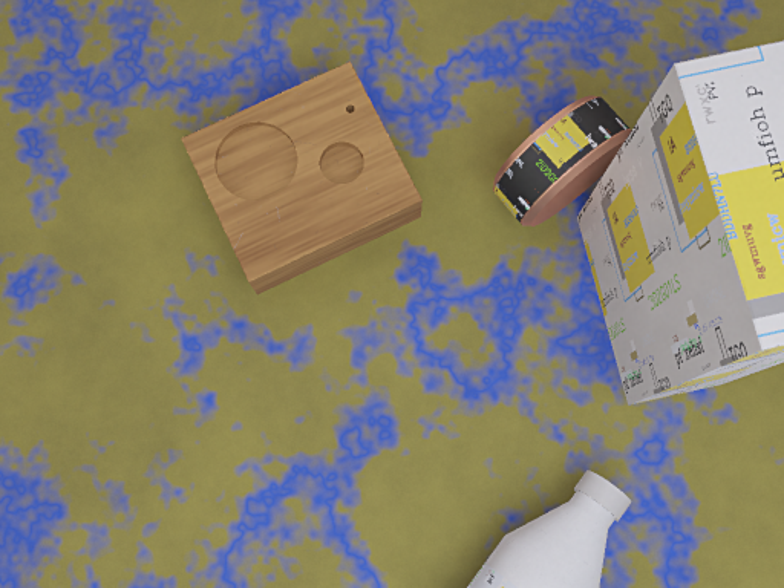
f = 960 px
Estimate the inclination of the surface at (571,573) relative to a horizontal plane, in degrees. 27
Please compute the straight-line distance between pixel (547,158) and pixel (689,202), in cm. 13.6
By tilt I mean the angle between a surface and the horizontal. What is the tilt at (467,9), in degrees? 0
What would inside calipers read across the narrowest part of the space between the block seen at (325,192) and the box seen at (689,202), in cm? 10.0
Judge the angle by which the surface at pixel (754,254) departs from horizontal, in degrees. 0
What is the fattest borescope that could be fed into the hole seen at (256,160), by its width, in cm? 5.1
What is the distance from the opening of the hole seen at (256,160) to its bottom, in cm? 0.6
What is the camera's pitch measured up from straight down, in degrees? 12
